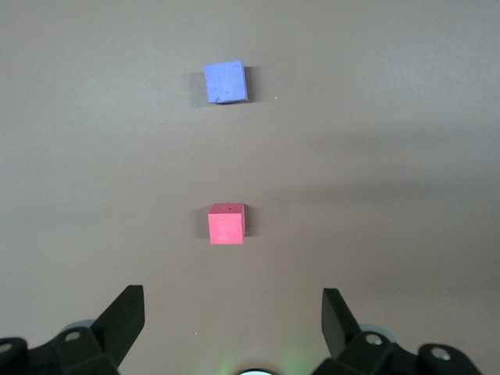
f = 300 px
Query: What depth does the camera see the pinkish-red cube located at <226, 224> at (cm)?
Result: approximately 54.6cm
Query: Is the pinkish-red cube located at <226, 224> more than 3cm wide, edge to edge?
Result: yes
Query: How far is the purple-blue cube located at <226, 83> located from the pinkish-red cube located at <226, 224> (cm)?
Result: approximately 24.1cm
